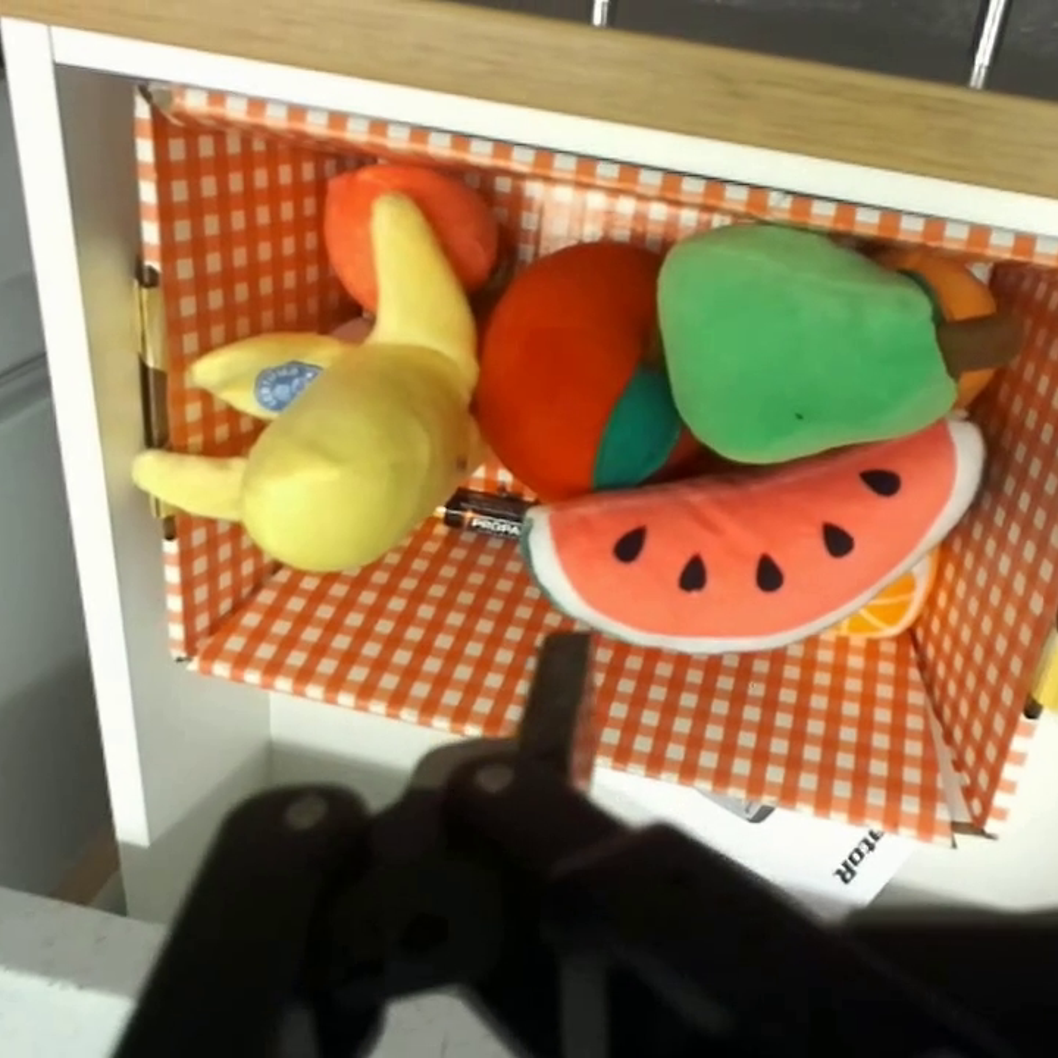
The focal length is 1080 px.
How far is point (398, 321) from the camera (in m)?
0.331
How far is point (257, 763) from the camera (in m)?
0.528
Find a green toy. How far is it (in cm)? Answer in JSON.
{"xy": [807, 343], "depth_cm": 29.3}
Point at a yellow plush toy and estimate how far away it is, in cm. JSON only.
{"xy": [363, 453], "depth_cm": 29.5}
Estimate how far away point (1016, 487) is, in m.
0.334
